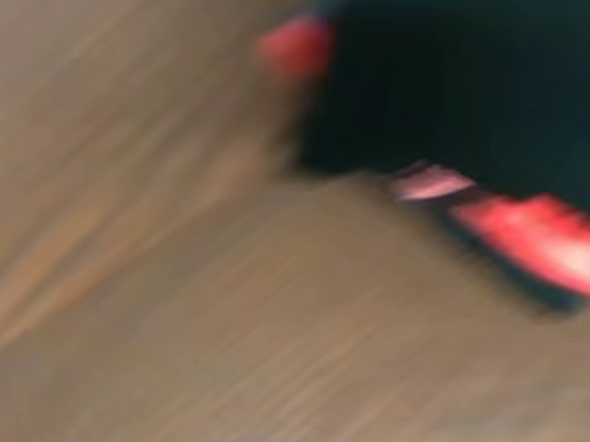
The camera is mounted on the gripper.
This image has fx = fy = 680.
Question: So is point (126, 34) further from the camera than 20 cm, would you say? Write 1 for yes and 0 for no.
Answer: 1

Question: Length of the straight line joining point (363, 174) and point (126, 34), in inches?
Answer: roughly 6.1 in

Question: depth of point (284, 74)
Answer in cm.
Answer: roughly 34.3 cm

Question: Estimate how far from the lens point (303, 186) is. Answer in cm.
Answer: roughly 32.8 cm

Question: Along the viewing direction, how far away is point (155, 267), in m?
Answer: roughly 0.332 m

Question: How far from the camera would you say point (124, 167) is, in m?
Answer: roughly 0.348 m

